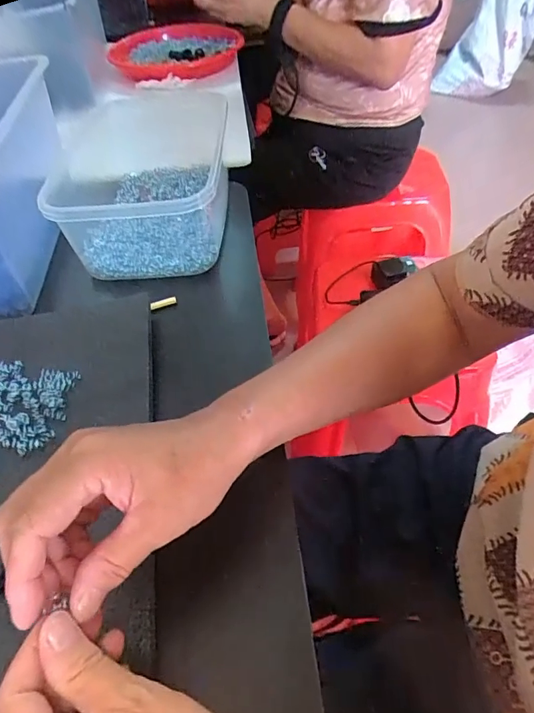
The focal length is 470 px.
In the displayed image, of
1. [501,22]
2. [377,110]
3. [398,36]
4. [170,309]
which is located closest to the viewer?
[170,309]

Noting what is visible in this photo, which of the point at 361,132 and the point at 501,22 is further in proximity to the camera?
the point at 501,22

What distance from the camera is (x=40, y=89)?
0.540 meters

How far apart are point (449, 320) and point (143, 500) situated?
24.5 centimetres

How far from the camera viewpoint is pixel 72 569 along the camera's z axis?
9.31 inches

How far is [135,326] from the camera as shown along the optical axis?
0.418 m

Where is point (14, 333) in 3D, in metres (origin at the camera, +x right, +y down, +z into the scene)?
(-0.228, -0.021, 0.423)

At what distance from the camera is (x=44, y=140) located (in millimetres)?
590

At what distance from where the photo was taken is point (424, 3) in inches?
28.00

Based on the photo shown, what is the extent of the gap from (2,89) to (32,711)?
1.933 ft

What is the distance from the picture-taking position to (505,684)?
326 mm

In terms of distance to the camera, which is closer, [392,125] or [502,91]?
[392,125]

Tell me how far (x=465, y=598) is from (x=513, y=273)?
25.2cm

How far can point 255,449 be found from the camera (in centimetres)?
26.7

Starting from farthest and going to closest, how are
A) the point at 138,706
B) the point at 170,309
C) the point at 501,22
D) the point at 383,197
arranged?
the point at 501,22 → the point at 383,197 → the point at 170,309 → the point at 138,706

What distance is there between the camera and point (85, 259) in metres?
0.470

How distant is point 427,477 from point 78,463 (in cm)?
37.2

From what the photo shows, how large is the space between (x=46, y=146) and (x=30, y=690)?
60.1 centimetres

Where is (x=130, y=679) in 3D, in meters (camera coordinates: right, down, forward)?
(-0.058, 0.137, 0.198)

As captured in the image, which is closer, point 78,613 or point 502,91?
point 78,613

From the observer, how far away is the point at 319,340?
0.338 m

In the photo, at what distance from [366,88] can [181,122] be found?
40.3cm

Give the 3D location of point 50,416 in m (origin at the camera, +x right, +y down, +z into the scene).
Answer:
(-0.166, 0.046, 0.360)
